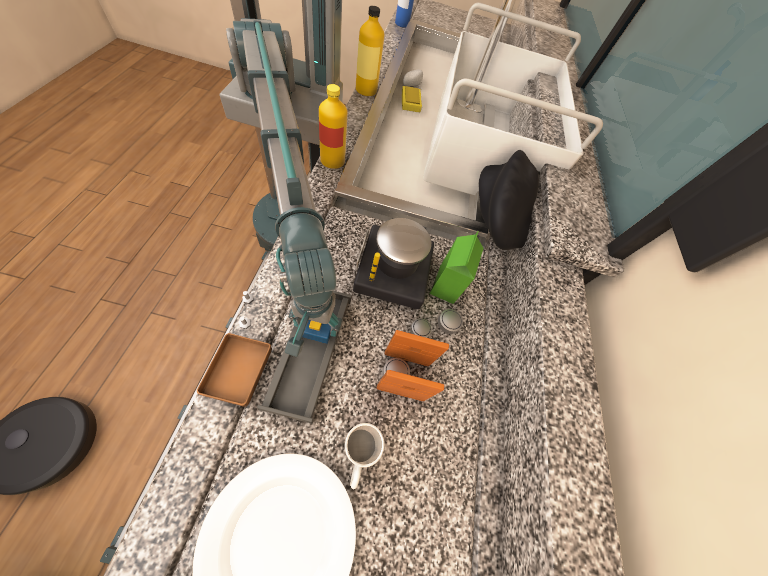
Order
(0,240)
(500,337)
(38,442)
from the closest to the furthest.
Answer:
1. (500,337)
2. (38,442)
3. (0,240)

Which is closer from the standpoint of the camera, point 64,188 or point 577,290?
point 577,290

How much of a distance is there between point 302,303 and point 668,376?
2.191ft

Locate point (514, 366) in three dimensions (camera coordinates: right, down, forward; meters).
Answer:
(0.300, 0.180, 0.694)

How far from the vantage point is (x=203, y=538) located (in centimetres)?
49.6

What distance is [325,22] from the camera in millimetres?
905

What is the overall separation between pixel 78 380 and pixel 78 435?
280 millimetres

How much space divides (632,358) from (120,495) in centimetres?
179.2

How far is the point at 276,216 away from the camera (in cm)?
164.5

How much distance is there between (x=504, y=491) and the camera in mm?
603

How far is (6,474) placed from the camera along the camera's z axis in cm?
111.2

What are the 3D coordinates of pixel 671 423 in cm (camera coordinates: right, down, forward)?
(49.7, 23.4, 52.3)

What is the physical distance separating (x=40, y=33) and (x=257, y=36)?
2652 mm

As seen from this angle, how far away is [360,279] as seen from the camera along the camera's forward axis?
0.737 meters

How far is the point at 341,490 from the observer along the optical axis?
55.6 cm

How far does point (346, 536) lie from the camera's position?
1.726 feet

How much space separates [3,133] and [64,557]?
2493 mm

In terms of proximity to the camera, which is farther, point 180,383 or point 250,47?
point 180,383

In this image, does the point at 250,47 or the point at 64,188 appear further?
the point at 64,188

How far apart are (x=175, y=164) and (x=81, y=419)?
1596 millimetres

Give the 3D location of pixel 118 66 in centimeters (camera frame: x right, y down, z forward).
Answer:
(-212.8, -177.5, 242.1)

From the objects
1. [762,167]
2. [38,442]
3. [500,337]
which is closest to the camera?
[762,167]

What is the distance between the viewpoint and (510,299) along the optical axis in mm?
806
